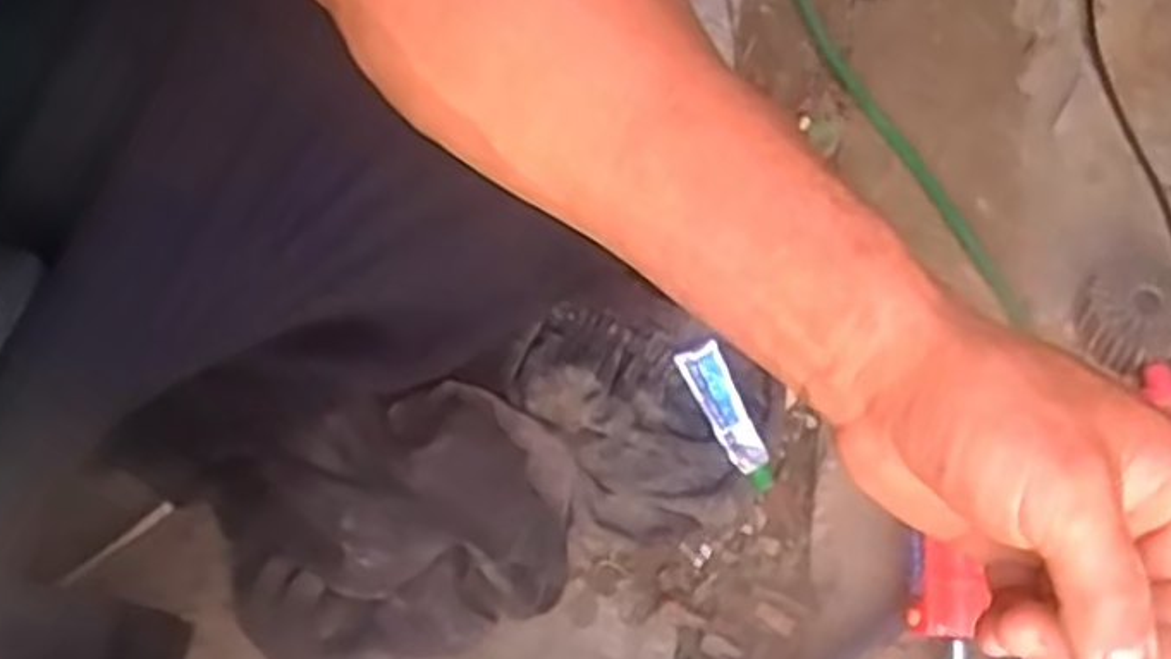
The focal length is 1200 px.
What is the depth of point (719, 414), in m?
0.759
